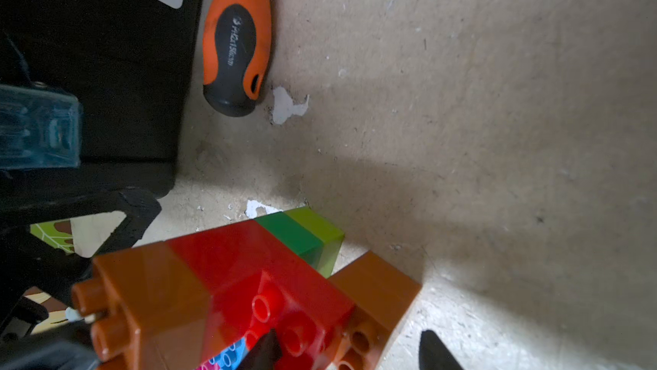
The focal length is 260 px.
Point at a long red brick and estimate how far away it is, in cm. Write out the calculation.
Location: (235, 257)
Endpoints: (169, 240), (324, 368)
Size in pixels = √((324 - 169)² + (368 - 240)²) = 201 px
Actual size ≈ 7.1 cm
Distance from the camera = focal length × actual size / size in pixels = 260 × 7.1 / 201 = 9.2 cm
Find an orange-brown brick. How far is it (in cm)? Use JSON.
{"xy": [140, 320], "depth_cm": 6.8}
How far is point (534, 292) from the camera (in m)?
0.100
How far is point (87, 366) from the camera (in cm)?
7.3
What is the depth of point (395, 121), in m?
0.121
